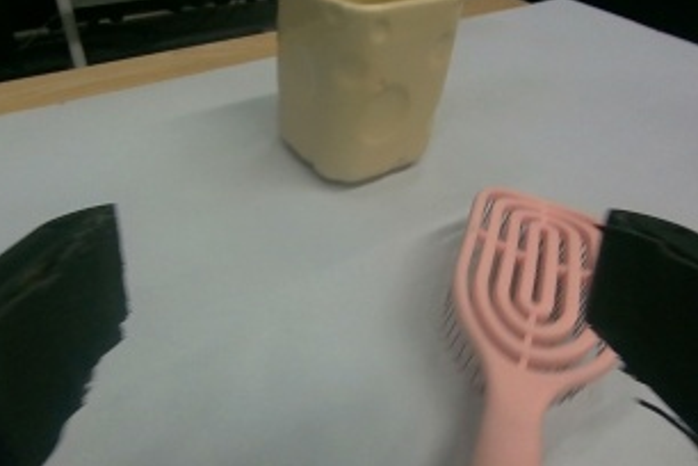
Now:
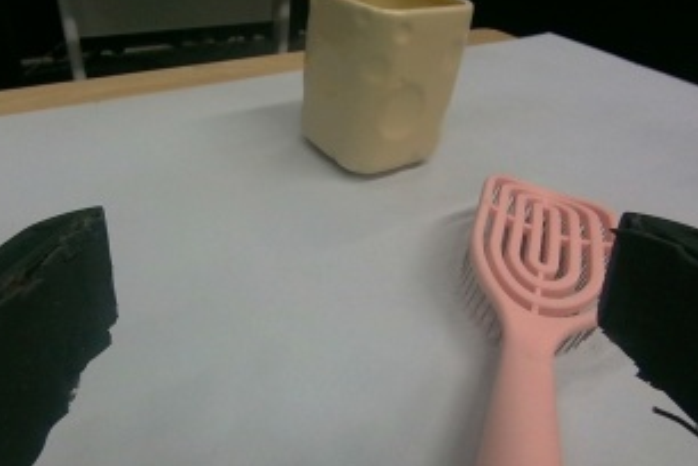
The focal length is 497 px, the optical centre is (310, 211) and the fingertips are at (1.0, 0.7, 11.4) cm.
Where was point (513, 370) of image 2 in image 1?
[496, 441]
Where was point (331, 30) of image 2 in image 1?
[301, 26]
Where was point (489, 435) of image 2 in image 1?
out of view
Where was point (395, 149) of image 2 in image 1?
[379, 155]
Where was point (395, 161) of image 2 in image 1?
[380, 166]
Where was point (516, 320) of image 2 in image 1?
[501, 377]
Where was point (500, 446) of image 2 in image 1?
out of view
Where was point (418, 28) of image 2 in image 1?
[397, 24]
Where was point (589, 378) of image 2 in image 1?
[584, 434]
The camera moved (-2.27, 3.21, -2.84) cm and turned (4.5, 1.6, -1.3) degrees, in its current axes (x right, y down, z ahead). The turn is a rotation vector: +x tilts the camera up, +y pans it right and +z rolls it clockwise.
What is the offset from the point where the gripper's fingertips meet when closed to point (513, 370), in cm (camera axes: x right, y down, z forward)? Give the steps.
Match in image 1: (496, 441)
Lens distortion: small
Without the rotation = (496, 441) rotated by (-4.5, -1.6, 1.3) degrees = (482, 492)
Parallax in y = 492 - 370 = 122 px
Pixels from centre = 492 - 211 = 281 px
Depth = (focal length * move down - pixels from centre * move ahead) / parallax = (497 * 3.21 - 281 * (-2.84)) / 122 = (1595.37 - (-798.04)) / 122 = 2393.41 / 122 = 19.6 cm
Right of the camera = (x - centre x) * depth / focal length = (513 - 310) * 19.6 / 497 = 8.0 cm
Down from the camera = (y - centre y) * depth / focal length = (370 - 211) * 19.6 / 497 = 6.3 cm
From the fingertips = (right, down, depth) - fingertips = (8.0, 6.3, 19.6) - (1.0, 0.7, 11.4) = (7.0, 5.6, 8.2) cm
If I closed now, would that point be between the fingertips? no
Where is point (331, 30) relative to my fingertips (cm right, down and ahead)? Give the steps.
Match in image 1: (301, 26)
Lens distortion: small
Without the rotation = (301, 26) rotated by (-4.5, -1.6, 1.3) degrees = (291, 69)
Parallax in x = 291 - 331 = -40 px
Pixels from centre = 291 - 310 = -19 px
Depth = (focal length * move right - pixels from centre * move ahead) / parallax = (497 * (-2.27) - (-19) * (-2.84)) / (-40) = (-1128.19 - 53.96) / (-40) = -1182.15 / (-40) = 29.6 cm
Right of the camera = (x - centre x) * depth / focal length = (331 - 310) * 29.6 / 497 = 1.3 cm
Down from the camera = (y - centre y) * depth / focal length = (30 - 211) * 29.6 / 497 = -10.8 cm
From the fingertips = (right, down, depth) - fingertips = (1.3, -10.8, 29.6) - (1.0, 0.7, 11.4) = (0.3, -11.5, 18.2) cm
If I closed now, would that point be between the fingertips? no
